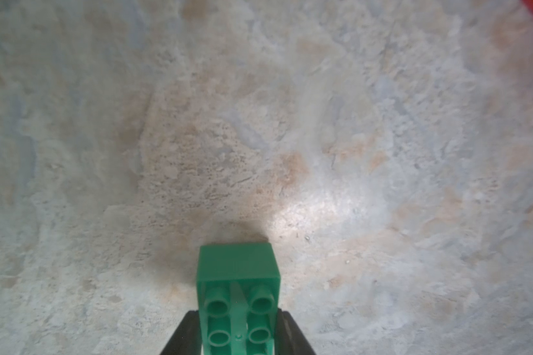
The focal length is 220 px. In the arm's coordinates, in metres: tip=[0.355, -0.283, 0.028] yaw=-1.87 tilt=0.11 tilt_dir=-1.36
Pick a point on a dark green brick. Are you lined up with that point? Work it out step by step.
Dark green brick: at (239, 280)
Going straight down, the gripper lands at: (240, 319)
Error right in the picture ~ -0.001 m
Error up in the picture ~ 0.027 m
Picture right, in the arm's axes = (cos(yaw), sin(yaw)) = (cos(-1.87), sin(-1.87)) = (-0.295, -0.956)
Picture up, in the arm's axes = (-sin(yaw), cos(yaw)) = (0.956, -0.295)
Move = error right * picture right + error up * picture up = -0.001 * (-0.295, -0.956) + 0.027 * (0.956, -0.295) = (0.026, -0.007) m
Goal = tip + move = (0.355, -0.283) + (0.026, -0.007) = (0.381, -0.290) m
Length of the move = sqrt(0.026**2 + (-0.007)**2) = 0.027 m
Lined up (within 0.02 m)? 0.027 >= 0.02, so no
